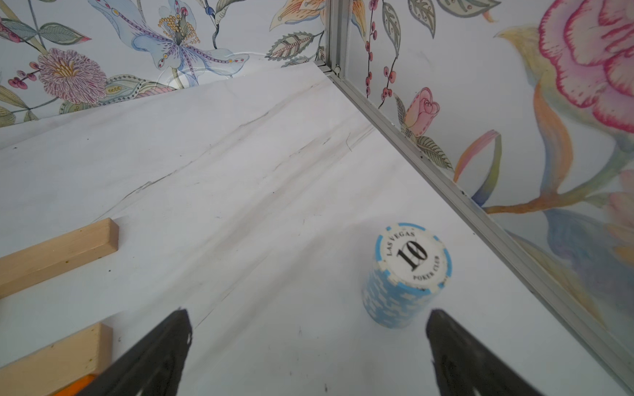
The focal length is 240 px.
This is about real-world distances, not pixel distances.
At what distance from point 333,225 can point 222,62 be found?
40.0cm

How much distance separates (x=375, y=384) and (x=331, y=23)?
517 millimetres

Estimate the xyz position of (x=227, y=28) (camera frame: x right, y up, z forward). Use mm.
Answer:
(-162, 288, 423)

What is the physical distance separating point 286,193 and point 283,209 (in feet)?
0.068

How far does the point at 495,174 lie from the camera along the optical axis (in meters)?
0.280

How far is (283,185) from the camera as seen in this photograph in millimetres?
266

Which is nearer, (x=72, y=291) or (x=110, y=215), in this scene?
(x=72, y=291)

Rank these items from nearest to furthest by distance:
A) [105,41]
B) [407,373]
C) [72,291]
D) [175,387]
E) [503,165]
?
[175,387] < [407,373] < [72,291] < [503,165] < [105,41]

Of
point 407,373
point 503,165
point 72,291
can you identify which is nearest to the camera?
point 407,373

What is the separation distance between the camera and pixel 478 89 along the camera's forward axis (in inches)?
10.56

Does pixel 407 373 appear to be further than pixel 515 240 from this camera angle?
No

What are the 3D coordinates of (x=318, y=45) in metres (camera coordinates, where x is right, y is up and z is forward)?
(0.002, 0.302, 0.503)

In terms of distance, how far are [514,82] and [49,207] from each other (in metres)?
0.488

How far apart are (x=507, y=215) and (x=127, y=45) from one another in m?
0.597

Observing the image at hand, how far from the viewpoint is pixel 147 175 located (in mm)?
277

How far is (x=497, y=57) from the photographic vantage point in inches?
9.51

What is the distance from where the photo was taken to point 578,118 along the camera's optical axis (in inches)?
7.93

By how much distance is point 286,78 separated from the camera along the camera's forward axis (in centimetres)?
42.3

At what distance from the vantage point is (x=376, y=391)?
0.520 feet

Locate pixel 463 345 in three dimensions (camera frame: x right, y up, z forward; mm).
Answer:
(45, -42, 79)

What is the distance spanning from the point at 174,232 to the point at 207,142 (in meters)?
0.133

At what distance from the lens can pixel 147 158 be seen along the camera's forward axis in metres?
0.297

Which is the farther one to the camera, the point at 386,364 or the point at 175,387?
the point at 386,364
